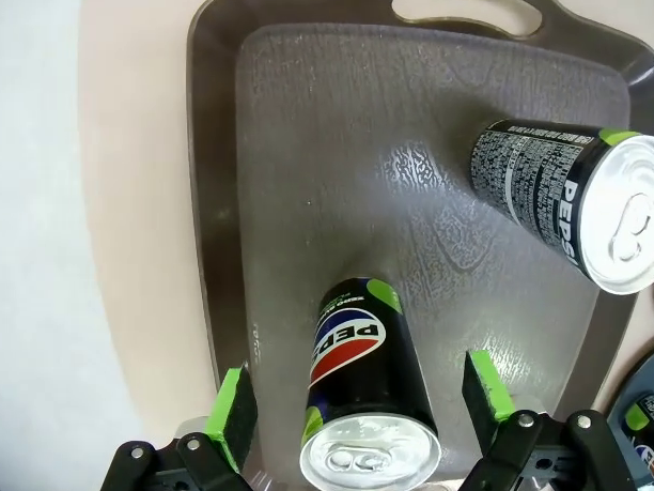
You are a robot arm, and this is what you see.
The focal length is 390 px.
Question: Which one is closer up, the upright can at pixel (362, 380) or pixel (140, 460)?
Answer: pixel (140, 460)

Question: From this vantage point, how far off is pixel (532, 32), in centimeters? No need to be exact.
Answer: 17 centimeters

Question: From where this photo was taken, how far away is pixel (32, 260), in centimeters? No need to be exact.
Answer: 24 centimeters

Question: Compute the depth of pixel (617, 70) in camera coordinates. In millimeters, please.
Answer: 176 millimeters

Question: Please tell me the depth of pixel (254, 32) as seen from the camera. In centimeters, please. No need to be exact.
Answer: 18 centimeters

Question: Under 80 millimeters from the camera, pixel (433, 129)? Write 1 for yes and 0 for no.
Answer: 0

